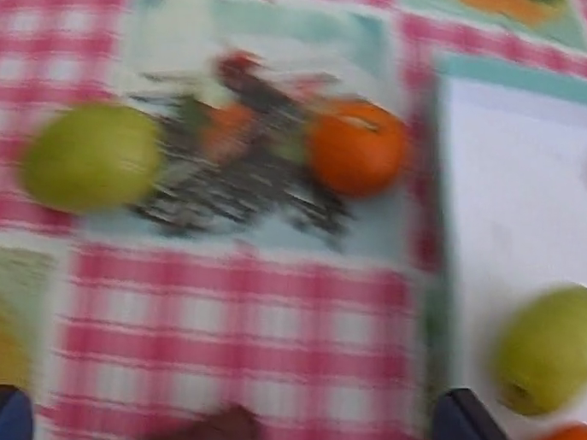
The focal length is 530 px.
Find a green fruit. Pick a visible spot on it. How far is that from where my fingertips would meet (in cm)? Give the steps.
Where the fingertips would meet: pixel (227, 377), depth ≈ 13.1 cm
Green fruit: pixel (91, 157), depth ≈ 15.8 cm
Forward = object depth − fingertip depth = 15.8 − 13.1 = 2.7 cm
Right of the fingertips ≈ -4.2 cm
Down from the fingertips ≈ -6.1 cm
Distance = √(forward² + right² + down²) = √(2.7² + (-4.2)² + (-6.1)²) = 7.9 cm
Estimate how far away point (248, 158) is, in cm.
19.4
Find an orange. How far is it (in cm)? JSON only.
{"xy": [356, 146], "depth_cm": 16.7}
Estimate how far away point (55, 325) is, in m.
0.170
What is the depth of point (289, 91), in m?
0.204
